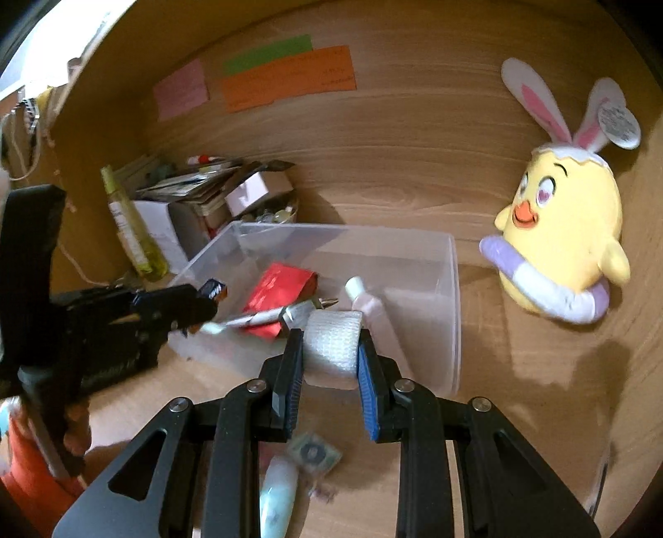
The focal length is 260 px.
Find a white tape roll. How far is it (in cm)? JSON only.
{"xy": [330, 333], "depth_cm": 11.4}
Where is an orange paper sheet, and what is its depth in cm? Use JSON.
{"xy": [323, 70], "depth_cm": 24.7}
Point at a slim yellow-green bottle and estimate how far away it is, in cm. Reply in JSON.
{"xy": [146, 255], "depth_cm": 34.8}
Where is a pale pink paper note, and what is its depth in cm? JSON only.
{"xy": [180, 92], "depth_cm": 31.1}
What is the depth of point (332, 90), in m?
0.263
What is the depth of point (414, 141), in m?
0.275
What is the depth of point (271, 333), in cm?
21.7
